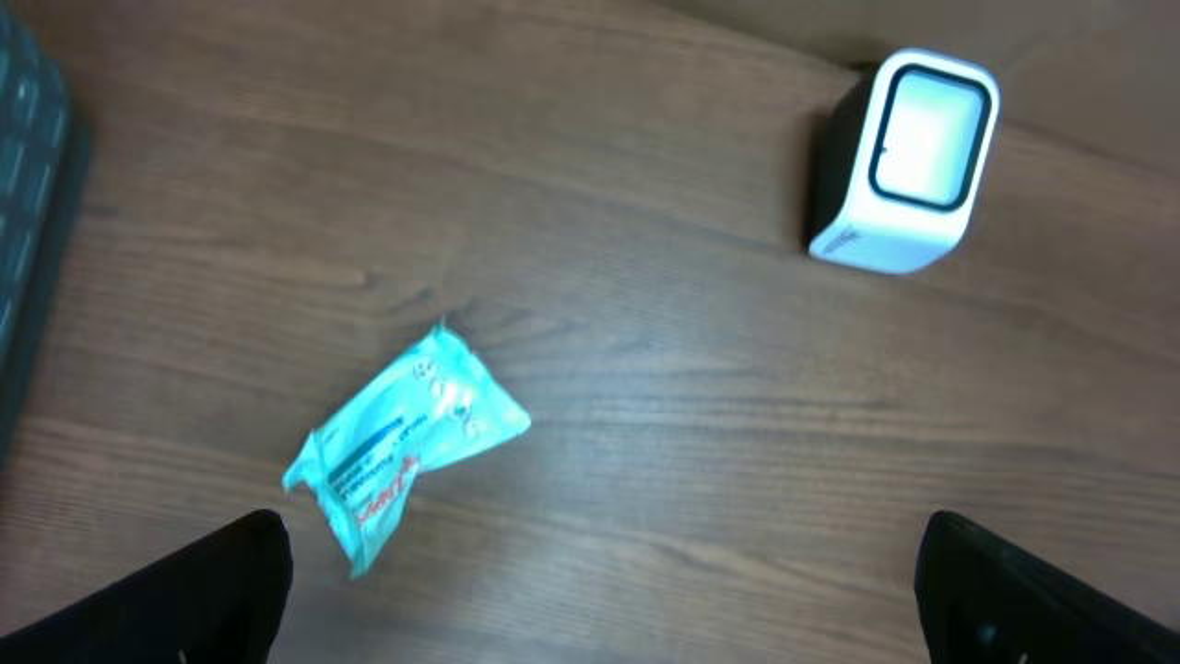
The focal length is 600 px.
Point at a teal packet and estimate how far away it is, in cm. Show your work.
Position in the image: (432, 412)
Opposite edges: (325, 513), (487, 371)
Span in pixels = √((487 - 325)² + (513 - 371)²) = 215 px
Real span ≈ 11.9 cm
Distance from the camera = focal length × real span / span in pixels = 600 × 11.9 / 215 = 33.2 cm
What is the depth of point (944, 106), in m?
0.377
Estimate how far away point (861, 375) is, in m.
0.426
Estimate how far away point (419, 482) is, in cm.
35.5
